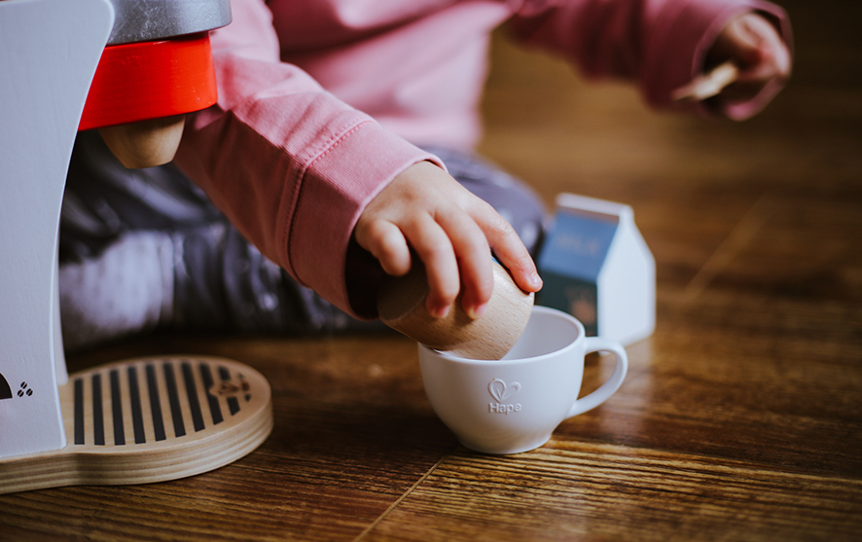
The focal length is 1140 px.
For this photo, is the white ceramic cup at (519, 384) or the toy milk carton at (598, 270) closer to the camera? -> the white ceramic cup
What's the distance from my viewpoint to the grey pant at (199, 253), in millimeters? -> 622 millimeters
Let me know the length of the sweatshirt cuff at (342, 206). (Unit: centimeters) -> 6.8 centimeters
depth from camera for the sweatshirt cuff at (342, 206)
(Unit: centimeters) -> 43.0 centimeters
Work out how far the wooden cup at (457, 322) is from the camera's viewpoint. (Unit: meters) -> 0.429 meters
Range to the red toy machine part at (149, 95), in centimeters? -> 42.8 centimeters
